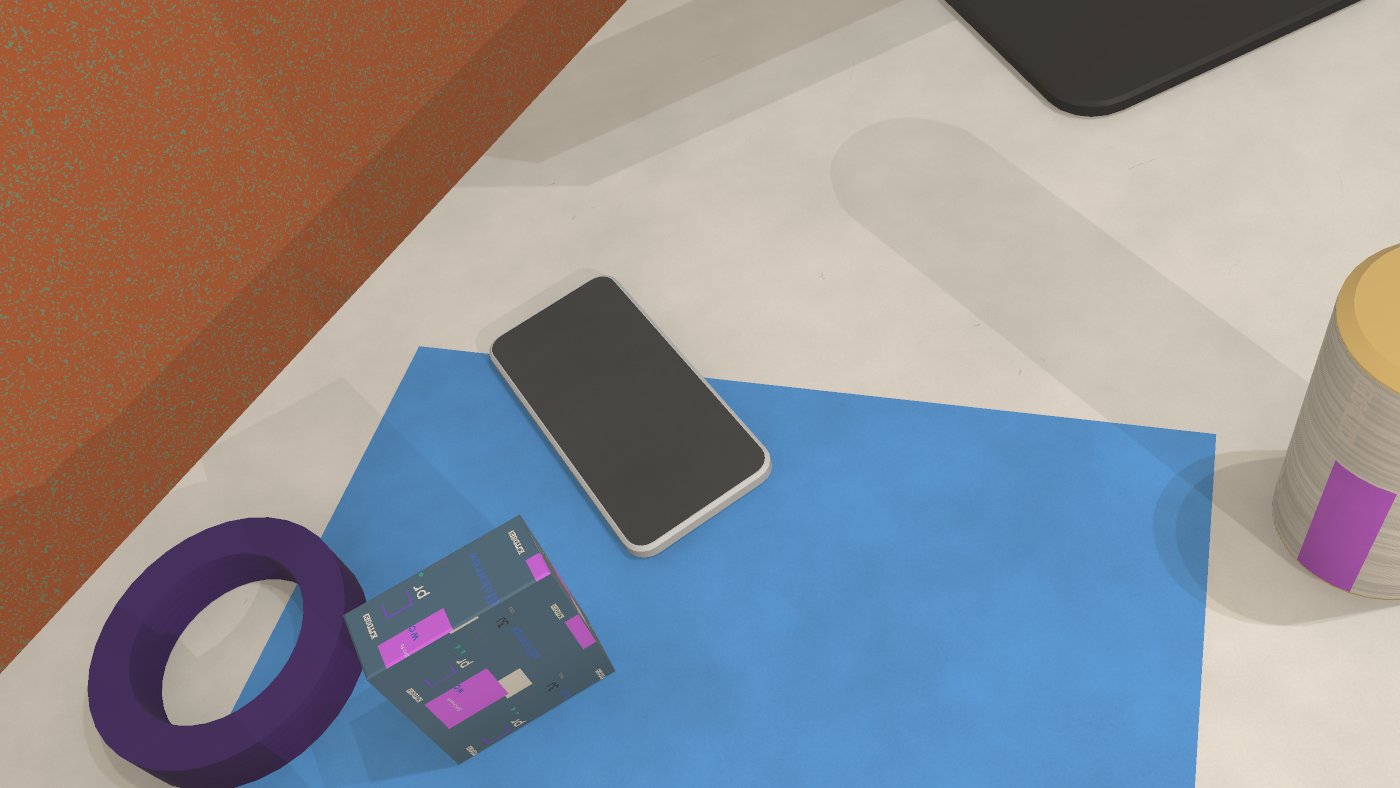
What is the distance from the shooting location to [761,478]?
49.8 cm

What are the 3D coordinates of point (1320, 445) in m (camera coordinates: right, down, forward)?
(0.200, 0.017, 0.382)

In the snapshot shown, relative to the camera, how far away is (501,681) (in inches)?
16.94

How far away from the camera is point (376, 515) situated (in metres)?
0.536

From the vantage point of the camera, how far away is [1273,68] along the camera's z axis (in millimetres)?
582

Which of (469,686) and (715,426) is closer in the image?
(469,686)

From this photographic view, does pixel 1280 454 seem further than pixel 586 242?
No

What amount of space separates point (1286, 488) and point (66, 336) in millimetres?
606

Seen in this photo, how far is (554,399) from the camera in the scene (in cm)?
54.3

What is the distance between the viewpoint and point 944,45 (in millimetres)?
644

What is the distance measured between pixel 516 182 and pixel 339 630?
27.9cm

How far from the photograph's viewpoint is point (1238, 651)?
1.376 ft

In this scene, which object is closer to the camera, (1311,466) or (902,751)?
(1311,466)

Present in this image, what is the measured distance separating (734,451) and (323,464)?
0.201 metres

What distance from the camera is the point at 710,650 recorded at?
462 mm

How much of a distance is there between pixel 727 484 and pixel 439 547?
0.131 metres

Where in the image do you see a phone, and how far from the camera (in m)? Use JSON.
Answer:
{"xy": [629, 415], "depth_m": 0.528}

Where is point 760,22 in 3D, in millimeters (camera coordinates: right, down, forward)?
(35, -216, 690)
